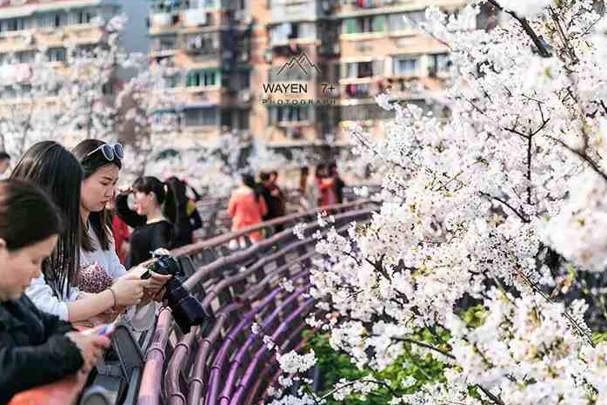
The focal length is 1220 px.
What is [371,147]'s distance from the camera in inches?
285

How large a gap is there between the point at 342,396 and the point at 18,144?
25.6 metres

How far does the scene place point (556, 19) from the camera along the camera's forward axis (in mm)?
5387

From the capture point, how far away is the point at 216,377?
6.14 metres

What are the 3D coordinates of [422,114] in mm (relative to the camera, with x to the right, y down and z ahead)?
(765, -566, 7861)

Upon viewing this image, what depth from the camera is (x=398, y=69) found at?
63.6 meters

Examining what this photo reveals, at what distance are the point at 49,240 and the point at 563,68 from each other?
7.08 ft

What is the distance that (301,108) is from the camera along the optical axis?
65.5m

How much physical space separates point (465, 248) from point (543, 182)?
1.32m

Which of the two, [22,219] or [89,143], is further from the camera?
[89,143]

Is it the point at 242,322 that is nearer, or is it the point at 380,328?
the point at 380,328

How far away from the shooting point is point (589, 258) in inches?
122

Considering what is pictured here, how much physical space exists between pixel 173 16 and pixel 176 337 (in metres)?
66.4

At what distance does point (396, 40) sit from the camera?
64.5 meters

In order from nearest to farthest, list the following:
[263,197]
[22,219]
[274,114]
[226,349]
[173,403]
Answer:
[22,219] < [173,403] < [226,349] < [263,197] < [274,114]

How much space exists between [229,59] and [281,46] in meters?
3.91

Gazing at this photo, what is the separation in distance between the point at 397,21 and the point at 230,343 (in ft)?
189

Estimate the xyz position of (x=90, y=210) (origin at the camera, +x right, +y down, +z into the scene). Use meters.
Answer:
(-0.86, 0.03, 4.92)

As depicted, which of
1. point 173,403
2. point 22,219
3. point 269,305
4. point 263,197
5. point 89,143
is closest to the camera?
point 22,219

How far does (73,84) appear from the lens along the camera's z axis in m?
36.4

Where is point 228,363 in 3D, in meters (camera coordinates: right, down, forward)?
(-0.45, 0.96, 7.28)

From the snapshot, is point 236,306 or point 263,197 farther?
point 263,197

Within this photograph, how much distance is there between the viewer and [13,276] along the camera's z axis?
9.58 feet
